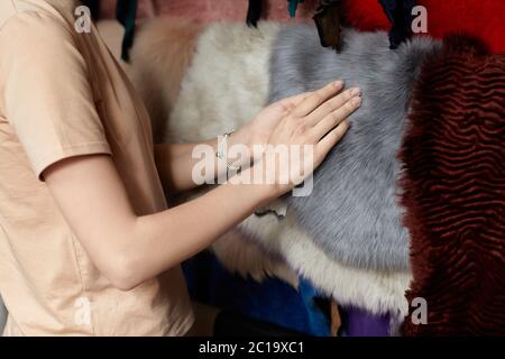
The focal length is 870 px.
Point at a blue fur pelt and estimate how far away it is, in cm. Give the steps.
Location: (366, 146)
Edge pixels: (346, 31), (366, 267)
Apparent size = √((366 − 346)² + (267 − 31)²) = 237 px
True size ≈ 35.7 cm
Distance = focal length × true size / apparent size = 870 × 35.7 / 237 = 131.1 cm
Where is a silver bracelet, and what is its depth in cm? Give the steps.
Location: (225, 150)
Edge pixels: (221, 136), (229, 169)
Apparent size = √((229 − 221)² + (169 − 136)²) = 34 px
True size ≈ 5.8 cm
Distance = focal length × true size / apparent size = 870 × 5.8 / 34 = 148.4 cm
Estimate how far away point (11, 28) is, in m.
1.147
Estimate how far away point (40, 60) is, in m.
1.125
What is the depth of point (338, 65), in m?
1.343
